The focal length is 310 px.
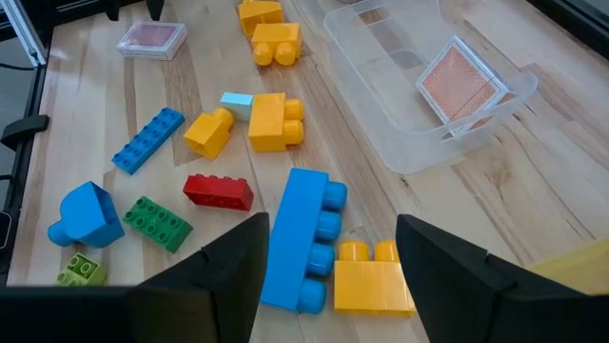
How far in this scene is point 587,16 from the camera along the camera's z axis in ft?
1.282

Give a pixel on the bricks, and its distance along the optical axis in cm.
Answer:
(304,237), 27.6 cm

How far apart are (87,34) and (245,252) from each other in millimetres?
639

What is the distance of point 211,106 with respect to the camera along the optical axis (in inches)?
16.15

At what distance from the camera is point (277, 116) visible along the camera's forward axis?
0.348 m

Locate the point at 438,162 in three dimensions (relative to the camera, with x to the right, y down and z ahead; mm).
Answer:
(141, -11, 325)

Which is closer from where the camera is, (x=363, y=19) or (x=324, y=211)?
(x=324, y=211)

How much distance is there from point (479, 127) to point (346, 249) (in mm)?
168

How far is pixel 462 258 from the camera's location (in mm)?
71

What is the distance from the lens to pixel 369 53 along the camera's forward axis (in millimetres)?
428

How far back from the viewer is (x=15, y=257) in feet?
1.072

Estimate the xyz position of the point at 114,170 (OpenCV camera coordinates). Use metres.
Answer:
(-0.231, -0.004, 0.374)

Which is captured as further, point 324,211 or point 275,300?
point 324,211

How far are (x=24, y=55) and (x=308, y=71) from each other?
0.484 metres

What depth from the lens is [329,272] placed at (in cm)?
27.2

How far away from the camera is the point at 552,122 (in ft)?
1.110

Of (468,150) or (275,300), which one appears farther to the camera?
(468,150)

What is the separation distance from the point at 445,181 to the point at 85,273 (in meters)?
0.366
